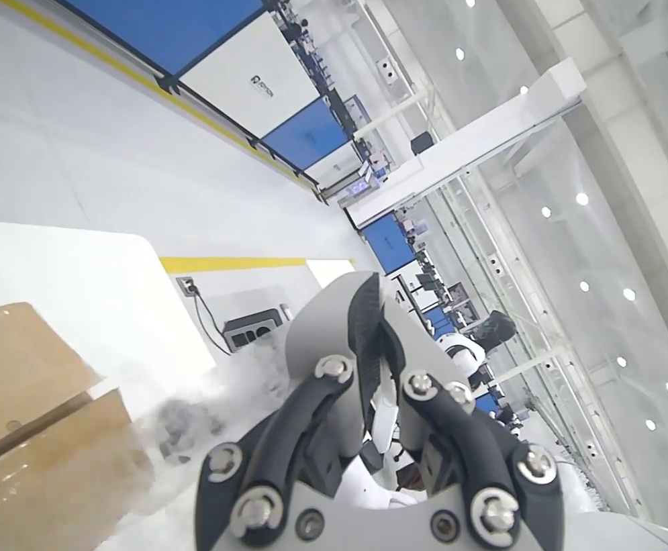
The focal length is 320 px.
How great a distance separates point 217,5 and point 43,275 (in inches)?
101.43

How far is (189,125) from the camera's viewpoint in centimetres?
284.8

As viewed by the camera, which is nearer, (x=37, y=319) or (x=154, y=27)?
(x=37, y=319)

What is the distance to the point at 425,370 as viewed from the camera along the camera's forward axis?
0.281 ft

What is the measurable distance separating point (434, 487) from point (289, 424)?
41 millimetres

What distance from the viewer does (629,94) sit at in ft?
10.877

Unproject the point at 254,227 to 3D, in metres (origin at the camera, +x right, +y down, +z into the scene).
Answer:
(-0.695, -0.429, 2.995)

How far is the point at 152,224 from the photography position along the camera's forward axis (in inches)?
74.85

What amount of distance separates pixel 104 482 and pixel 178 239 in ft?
6.221

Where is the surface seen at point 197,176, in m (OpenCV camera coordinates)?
(-1.017, -0.735, 2.571)

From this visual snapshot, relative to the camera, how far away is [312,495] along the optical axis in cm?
6.2

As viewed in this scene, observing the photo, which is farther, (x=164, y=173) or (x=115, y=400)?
(x=164, y=173)

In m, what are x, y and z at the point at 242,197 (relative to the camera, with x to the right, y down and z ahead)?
(-0.814, -0.700, 3.058)

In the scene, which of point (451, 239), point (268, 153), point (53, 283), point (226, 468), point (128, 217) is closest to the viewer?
point (226, 468)

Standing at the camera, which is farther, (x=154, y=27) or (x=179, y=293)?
(x=154, y=27)

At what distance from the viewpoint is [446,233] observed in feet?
22.212

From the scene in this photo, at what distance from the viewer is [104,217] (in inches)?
64.32

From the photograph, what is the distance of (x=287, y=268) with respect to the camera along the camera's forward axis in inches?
123.36

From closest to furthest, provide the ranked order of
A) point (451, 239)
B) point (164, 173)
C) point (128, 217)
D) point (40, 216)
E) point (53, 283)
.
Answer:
point (53, 283) < point (40, 216) < point (128, 217) < point (164, 173) < point (451, 239)

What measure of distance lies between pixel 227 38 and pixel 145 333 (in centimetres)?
274.2

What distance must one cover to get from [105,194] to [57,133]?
326mm

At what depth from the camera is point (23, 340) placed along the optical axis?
0.325 m

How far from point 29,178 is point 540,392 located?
307.48 inches
